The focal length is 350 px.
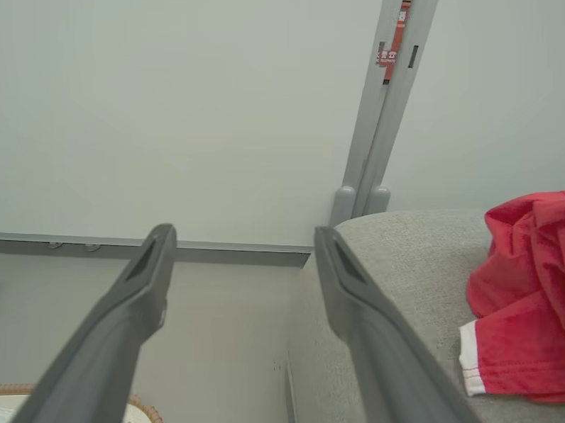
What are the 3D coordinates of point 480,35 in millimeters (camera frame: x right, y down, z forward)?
(314, -282, 588)

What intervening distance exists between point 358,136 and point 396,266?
1.178 feet

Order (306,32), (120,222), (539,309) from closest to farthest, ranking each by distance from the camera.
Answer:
(539,309)
(306,32)
(120,222)

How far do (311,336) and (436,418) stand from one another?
1.142 ft

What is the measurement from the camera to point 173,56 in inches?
21.60

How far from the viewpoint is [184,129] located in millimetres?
617

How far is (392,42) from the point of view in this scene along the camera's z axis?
587 millimetres

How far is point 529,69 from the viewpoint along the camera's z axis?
24.62 inches

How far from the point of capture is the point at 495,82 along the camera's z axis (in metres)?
0.633

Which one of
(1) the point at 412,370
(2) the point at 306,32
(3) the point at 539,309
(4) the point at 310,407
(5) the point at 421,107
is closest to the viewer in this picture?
(1) the point at 412,370

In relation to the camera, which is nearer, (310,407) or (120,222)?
(310,407)

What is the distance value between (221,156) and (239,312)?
1.036 ft

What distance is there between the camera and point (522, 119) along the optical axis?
2.211 ft

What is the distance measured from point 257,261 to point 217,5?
0.543 metres

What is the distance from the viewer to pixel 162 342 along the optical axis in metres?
0.621

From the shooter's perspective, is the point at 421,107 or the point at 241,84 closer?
the point at 241,84

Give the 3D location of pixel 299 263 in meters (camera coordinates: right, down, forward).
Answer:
(0.040, 0.125, 0.850)

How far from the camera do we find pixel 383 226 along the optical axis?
0.426 m

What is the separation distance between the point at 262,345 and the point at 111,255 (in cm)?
42.1

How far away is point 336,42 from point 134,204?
0.484m

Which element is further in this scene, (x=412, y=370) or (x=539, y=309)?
(x=539, y=309)

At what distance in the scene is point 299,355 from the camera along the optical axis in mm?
439

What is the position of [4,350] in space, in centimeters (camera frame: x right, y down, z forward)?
(-49.6, 25.2, 55.6)
